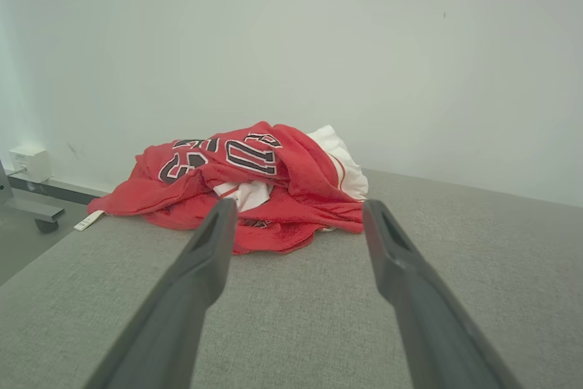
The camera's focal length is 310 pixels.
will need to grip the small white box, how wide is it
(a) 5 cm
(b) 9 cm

(b) 9 cm

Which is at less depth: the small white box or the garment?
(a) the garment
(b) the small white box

(a) the garment

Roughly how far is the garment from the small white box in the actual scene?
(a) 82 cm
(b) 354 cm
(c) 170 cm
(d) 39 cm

(a) 82 cm

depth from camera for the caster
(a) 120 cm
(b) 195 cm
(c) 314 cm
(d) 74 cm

(d) 74 cm

